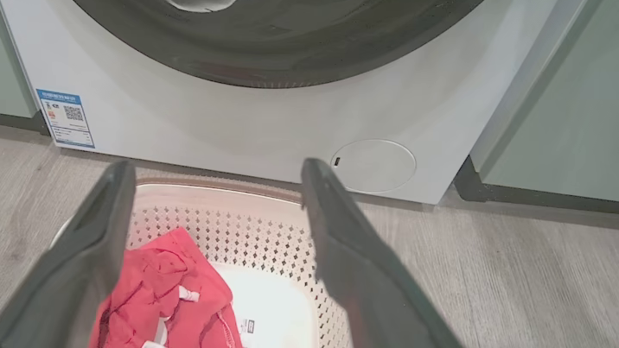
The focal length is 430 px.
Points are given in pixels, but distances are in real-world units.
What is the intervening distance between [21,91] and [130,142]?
0.175 meters

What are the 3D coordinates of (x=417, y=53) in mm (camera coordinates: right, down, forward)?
(114, -129, 470)

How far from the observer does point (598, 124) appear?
54.3cm

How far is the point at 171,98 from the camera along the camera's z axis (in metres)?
0.538

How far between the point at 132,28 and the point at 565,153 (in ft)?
1.771

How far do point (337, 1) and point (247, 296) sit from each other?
1.196 feet

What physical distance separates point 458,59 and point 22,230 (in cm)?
61.1

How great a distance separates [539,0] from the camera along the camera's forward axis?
0.418 m

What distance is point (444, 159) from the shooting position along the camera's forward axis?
595mm

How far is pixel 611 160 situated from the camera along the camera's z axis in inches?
23.18

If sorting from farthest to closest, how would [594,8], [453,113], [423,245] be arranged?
[423,245] > [453,113] > [594,8]

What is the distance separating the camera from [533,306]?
62.3cm

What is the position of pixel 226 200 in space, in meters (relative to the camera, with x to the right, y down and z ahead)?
(-0.095, 0.031, 0.492)

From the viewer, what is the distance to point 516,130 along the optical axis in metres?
0.556

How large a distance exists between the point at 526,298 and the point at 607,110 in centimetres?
25.8

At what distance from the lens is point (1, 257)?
537 mm

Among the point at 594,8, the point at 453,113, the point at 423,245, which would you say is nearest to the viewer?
the point at 594,8

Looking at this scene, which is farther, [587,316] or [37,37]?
[587,316]

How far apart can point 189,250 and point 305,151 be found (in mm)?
207

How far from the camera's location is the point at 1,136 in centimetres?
67.1

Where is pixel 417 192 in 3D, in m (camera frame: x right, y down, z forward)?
(0.151, 0.025, 0.655)

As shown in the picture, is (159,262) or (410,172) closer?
(159,262)

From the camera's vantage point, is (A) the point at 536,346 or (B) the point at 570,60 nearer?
(B) the point at 570,60
